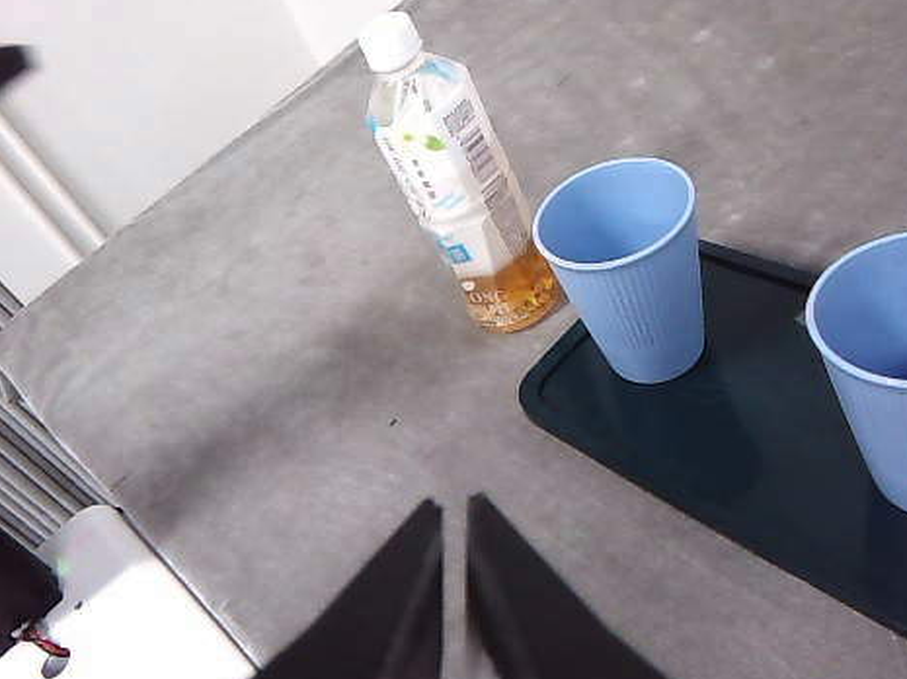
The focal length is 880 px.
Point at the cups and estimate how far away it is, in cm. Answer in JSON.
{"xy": [625, 260], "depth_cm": 41.8}
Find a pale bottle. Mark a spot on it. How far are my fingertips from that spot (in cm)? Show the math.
Where the fingertips would meet: pixel (457, 526), depth: about 12.3 cm
Pale bottle: pixel (455, 172), depth: about 49.2 cm
Forward = object depth - fingertip depth = 49.2 - 12.3 = 36.9 cm
Right of the fingertips: about 0.2 cm
Down from the fingertips: about -10.9 cm
Straight-line distance = sqrt(forward^2 + right^2 + down^2) = sqrt(36.9^2 + 0.2^2 + (-10.9)^2) = 38.5 cm
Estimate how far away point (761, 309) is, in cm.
50.2
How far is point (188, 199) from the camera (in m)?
0.88
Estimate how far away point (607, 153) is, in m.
0.66
